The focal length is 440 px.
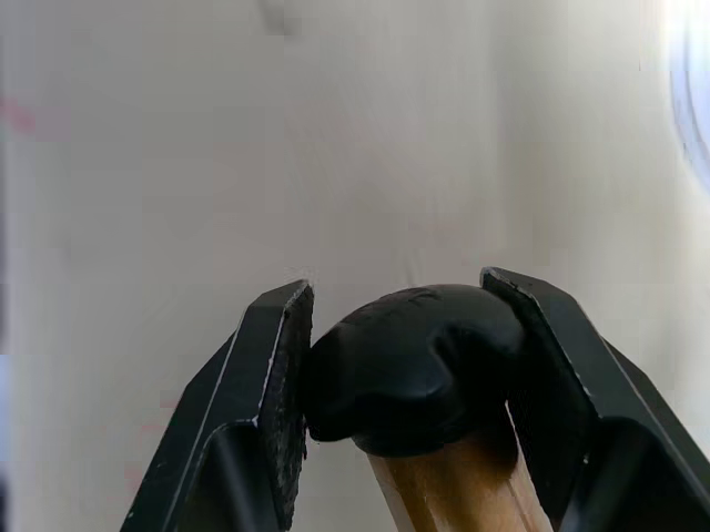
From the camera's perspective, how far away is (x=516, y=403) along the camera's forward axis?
76mm

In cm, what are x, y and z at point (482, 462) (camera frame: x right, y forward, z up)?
(2.1, 7.1, -3.3)

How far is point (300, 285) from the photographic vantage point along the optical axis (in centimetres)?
8.5

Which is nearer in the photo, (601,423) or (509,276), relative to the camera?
(601,423)

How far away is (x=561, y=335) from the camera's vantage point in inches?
2.59

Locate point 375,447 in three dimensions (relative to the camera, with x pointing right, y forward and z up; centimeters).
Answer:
(0.3, 6.9, -2.9)

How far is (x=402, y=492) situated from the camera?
7.4cm

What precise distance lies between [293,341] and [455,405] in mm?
28

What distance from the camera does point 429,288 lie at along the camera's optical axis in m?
0.078

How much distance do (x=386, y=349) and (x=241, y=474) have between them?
2.8 cm

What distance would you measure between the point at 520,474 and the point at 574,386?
0.025 metres

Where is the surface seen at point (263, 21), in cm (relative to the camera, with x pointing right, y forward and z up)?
(-2.3, 10.7, 6.0)

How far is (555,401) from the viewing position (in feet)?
0.211

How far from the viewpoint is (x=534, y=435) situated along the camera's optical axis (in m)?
0.072

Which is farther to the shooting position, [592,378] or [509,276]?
[509,276]

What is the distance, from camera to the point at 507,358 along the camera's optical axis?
6.8cm

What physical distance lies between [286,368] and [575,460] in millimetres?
45

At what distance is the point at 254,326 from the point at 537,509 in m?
0.058

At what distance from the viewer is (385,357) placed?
6.8cm
